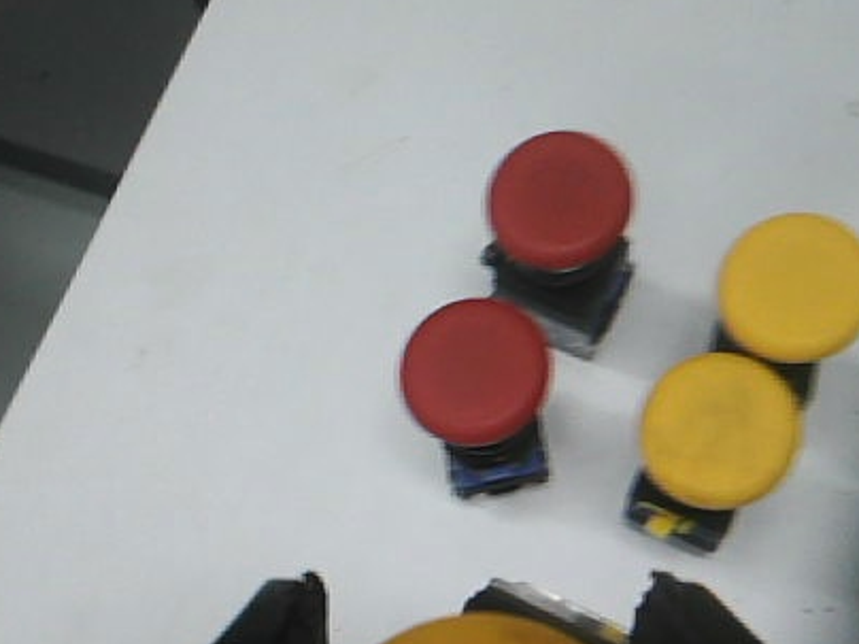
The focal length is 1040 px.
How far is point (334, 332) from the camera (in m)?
0.344
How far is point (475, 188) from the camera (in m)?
0.353
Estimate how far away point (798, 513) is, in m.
0.313
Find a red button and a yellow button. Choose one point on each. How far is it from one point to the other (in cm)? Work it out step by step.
Red button: at (477, 362), depth ≈ 25.6 cm
Yellow button: at (800, 277), depth ≈ 25.4 cm
Gap across the image ≈ 8.1 cm
Depth gap = 25.6 − 25.4 = 0.2 cm
Distance = √(gap across the image² + depth gap²) = √(8.1² + 0.2²) = 8.1 cm
